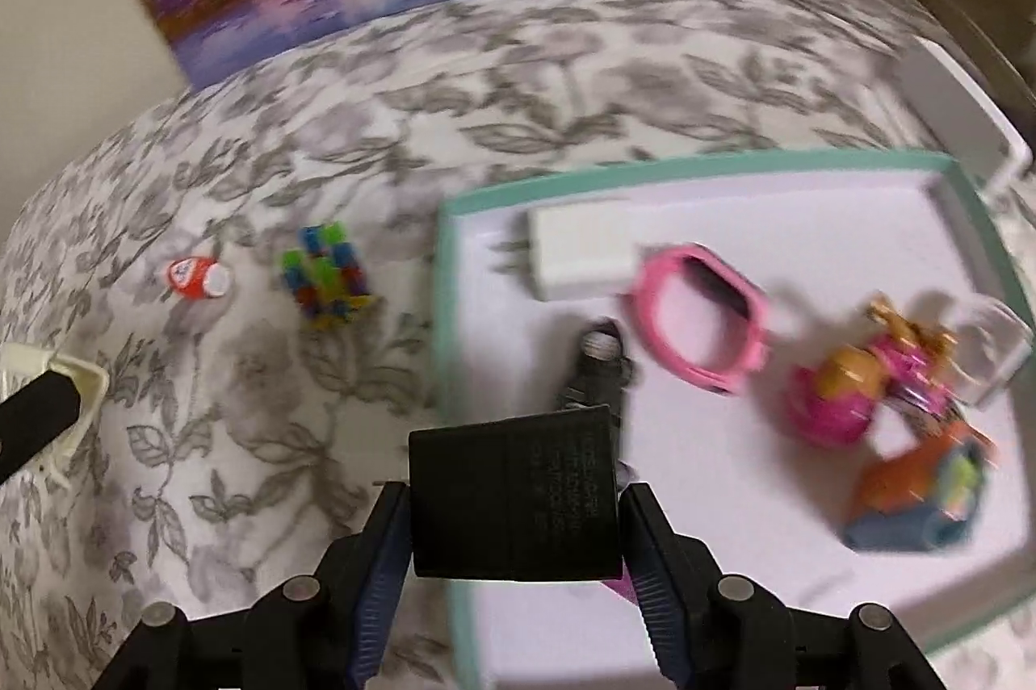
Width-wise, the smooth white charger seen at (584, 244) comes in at 4.4 centimetres.
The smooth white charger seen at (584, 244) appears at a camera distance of 19.9 centimetres.
